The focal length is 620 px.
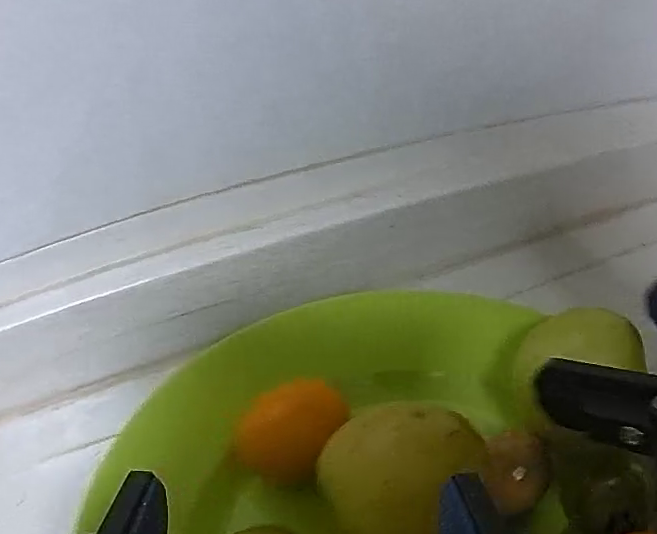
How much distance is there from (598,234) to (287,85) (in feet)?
0.628

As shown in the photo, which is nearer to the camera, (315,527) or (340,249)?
(315,527)

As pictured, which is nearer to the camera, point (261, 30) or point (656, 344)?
point (261, 30)

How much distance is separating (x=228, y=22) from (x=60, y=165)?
0.075 m

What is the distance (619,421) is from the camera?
130 mm

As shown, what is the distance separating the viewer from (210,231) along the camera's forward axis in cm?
23.7

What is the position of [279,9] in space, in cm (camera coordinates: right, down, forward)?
(-1.6, -8.9, 19.8)

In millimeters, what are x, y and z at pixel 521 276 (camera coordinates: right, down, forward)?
(93, 3, 285)

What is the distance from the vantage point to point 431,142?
0.858 ft

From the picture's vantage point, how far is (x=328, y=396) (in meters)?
0.193

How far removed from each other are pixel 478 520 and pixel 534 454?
0.092m

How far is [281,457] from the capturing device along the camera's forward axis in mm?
182

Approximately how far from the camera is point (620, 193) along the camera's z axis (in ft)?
1.046

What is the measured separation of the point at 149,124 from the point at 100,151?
19 millimetres

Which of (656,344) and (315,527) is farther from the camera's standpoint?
(656,344)

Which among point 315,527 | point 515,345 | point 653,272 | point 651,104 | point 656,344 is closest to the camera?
point 315,527

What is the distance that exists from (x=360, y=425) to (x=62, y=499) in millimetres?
118

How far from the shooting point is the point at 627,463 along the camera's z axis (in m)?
0.170

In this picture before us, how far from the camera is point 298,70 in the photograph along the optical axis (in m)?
0.215

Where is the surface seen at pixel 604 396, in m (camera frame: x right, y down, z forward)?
(0.068, 0.030, 0.137)

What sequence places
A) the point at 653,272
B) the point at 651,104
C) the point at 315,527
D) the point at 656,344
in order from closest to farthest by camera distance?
the point at 315,527
the point at 656,344
the point at 653,272
the point at 651,104

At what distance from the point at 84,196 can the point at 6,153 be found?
34 millimetres

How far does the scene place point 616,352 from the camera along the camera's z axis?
0.568 ft
